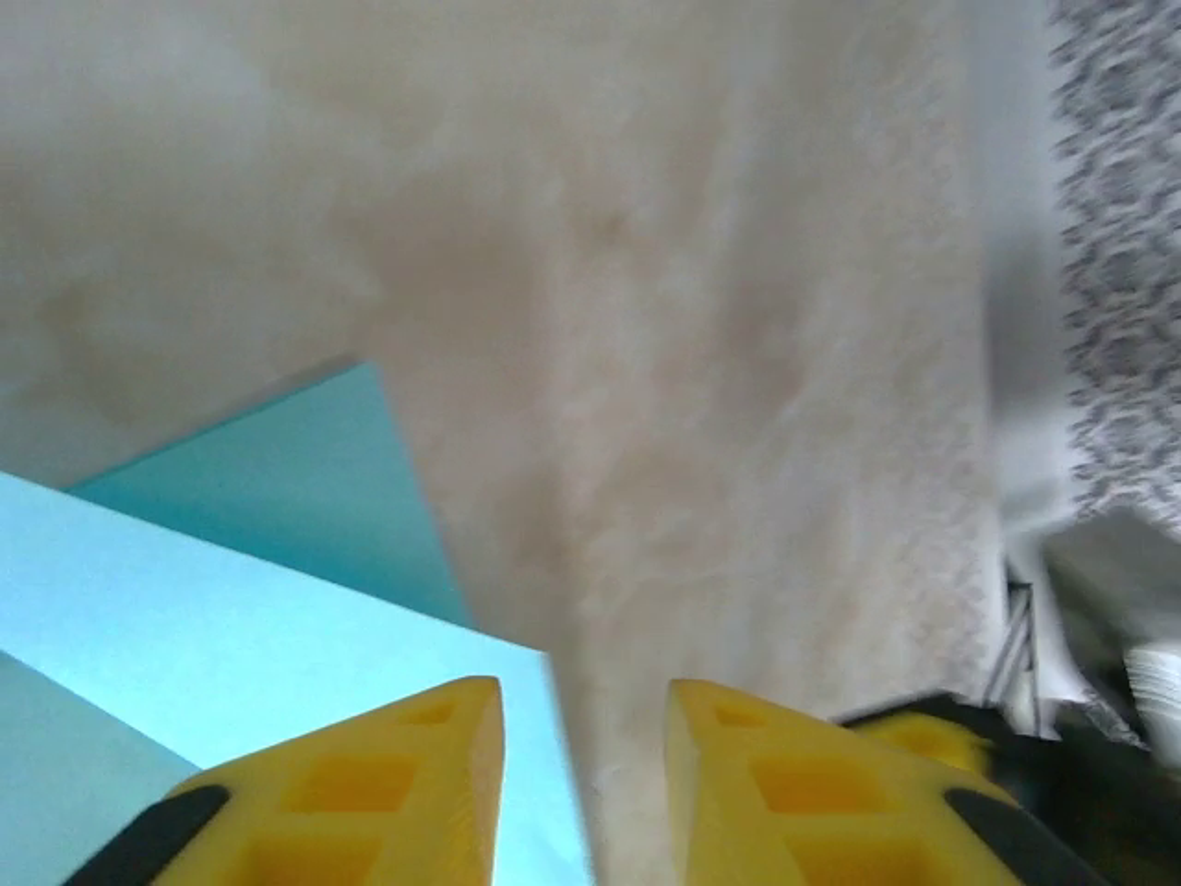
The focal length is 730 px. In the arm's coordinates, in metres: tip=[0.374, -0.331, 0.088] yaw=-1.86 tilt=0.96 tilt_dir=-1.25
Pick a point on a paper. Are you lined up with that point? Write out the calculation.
Paper: pixel (301, 484)
Going straight down, the gripper lands at: (313, 636)
Gap right in the image ~ -0.002 m
Gap up in the image ~ 0.029 m
Image right, in the arm's axes = (cos(yaw), sin(yaw)) = (cos(-1.86), sin(-1.86)) = (-0.285, -0.958)
Image up, in the arm's axes = (-sin(yaw), cos(yaw)) = (0.958, -0.285)
Move = gap right * image right + gap up * image up = -0.002 * (-0.285, -0.958) + 0.029 * (0.958, -0.285) = (0.028, -0.006) m
Goal = tip + move = (0.374, -0.331) + (0.028, -0.006) = (0.402, -0.337) m
Distance to move = sqrt(0.028**2 + (-0.006)**2) = 0.029 m
Lined up (within 0.02 m)? 0.029 >= 0.02, so no
